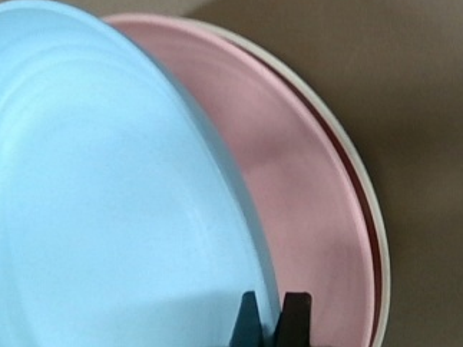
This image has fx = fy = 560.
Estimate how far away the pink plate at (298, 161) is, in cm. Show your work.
True size ≈ 13.6 cm
Edge pixels: (189, 20), (385, 325)
Apparent size = √((385 - 189)² + (325 - 20)²) = 363 px
Distance from the camera = focal length · true size / apparent size = 560 · 13.6 / 363 = 21.0 cm
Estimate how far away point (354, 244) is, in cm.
20.4
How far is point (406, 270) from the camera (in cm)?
22.1
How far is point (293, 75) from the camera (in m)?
0.222
